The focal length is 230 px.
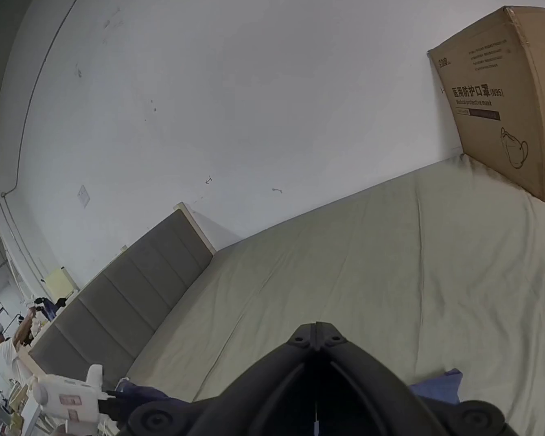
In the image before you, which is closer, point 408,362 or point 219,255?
point 408,362

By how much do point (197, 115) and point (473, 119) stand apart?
4.159ft

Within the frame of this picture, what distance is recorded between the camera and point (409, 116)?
837 millimetres

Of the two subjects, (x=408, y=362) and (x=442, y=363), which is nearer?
(x=442, y=363)

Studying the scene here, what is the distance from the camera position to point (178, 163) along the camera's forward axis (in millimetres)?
1289

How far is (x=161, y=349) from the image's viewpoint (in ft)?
2.38

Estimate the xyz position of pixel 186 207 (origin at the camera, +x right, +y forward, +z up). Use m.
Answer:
(-0.546, 1.407, 0.067)

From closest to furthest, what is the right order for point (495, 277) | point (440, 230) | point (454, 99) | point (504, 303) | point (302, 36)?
point (504, 303)
point (495, 277)
point (440, 230)
point (454, 99)
point (302, 36)

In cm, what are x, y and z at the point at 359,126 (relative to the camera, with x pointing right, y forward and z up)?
(37.3, 93.1, 41.4)

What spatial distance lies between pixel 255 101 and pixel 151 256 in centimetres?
89.7

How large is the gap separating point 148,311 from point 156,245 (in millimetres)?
339

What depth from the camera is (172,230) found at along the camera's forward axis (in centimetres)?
124.8

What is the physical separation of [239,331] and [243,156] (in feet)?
2.78

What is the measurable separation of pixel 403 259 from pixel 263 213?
34.38 inches

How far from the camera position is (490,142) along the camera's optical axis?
0.52m

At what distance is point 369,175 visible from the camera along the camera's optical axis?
1.01 meters

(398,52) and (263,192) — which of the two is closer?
(398,52)

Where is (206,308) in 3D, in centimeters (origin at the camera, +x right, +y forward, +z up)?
(-26.0, 82.0, -33.6)

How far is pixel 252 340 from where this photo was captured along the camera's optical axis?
0.53 meters

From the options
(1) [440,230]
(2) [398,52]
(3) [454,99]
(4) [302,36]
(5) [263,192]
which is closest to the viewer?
(1) [440,230]

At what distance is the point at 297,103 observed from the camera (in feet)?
3.17

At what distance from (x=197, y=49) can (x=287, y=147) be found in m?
0.72

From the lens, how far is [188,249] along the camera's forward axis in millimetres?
1283
